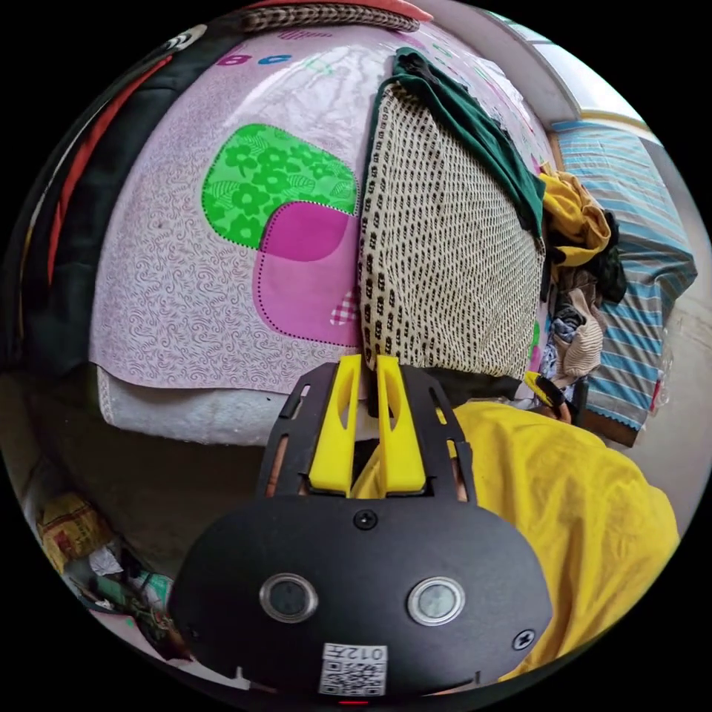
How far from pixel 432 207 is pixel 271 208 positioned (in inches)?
7.84

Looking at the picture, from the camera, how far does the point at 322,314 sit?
0.632ft

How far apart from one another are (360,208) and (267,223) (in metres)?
0.098

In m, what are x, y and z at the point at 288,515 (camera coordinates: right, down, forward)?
(-0.019, 0.042, 0.047)

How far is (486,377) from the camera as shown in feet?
1.115

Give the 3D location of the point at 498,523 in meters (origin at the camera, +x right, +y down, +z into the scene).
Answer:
(0.041, 0.047, 0.042)

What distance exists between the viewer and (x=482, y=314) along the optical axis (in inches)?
11.64

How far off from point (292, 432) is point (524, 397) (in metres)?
0.790

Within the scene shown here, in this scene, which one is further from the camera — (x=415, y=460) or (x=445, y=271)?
(x=445, y=271)

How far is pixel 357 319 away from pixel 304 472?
165 millimetres

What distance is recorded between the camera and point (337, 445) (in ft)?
0.243

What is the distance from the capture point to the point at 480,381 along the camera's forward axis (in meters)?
0.335

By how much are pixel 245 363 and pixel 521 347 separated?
55.5 cm

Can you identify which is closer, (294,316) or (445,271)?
(294,316)

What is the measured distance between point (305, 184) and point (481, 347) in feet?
1.080

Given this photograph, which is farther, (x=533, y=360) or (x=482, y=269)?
(x=533, y=360)

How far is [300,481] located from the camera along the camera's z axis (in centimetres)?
6.1

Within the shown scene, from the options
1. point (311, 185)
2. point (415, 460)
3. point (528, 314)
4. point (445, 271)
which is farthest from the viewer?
point (528, 314)

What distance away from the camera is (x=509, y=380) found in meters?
0.411

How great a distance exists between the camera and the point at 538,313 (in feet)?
1.684

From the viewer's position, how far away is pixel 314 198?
16.0 centimetres

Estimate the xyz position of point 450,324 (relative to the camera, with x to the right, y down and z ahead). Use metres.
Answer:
(0.130, -0.053, 0.274)

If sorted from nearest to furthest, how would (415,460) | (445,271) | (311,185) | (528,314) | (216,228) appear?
(415,460) < (216,228) < (311,185) < (445,271) < (528,314)
